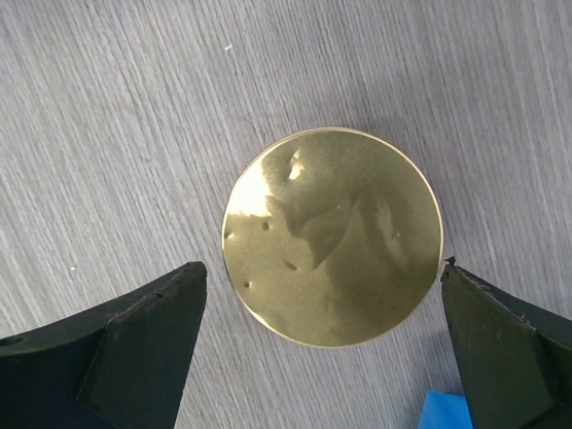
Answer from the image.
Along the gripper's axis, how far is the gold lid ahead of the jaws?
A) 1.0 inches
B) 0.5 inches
B

